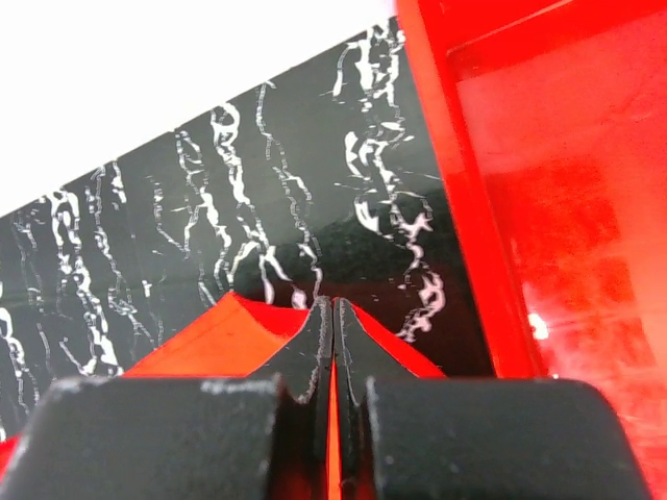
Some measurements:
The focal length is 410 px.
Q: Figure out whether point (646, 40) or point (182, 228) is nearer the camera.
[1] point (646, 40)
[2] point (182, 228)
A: 1
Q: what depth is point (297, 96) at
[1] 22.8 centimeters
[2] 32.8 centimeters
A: 2
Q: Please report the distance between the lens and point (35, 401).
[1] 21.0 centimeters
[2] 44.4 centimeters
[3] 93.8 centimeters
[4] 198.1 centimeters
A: 2
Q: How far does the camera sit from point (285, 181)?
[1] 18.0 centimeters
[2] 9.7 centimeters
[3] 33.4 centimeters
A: 3
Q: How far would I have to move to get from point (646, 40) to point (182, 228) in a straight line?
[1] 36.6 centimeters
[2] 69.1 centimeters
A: 1
